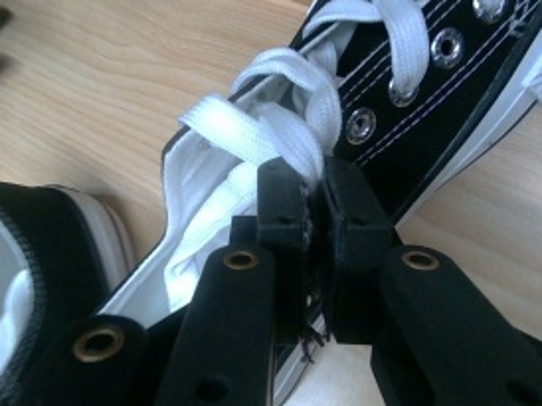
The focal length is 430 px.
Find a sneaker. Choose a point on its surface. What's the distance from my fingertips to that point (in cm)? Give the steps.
Where the fingertips would meet: at (296, 199), depth: about 11.2 cm
Sneaker: at (446, 40), depth: about 10.3 cm
Ahead = object depth - fingertip depth = 10.3 - 11.2 = -0.9 cm
Right of the fingertips: about 3.5 cm
Down from the fingertips: about -3.8 cm
Straight-line distance = sqrt(ahead^2 + right^2 + down^2) = sqrt((-0.9)^2 + 3.5^2 + (-3.8)^2) = 5.2 cm
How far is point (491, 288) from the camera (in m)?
0.180
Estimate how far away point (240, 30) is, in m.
0.243
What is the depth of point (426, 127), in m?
0.109
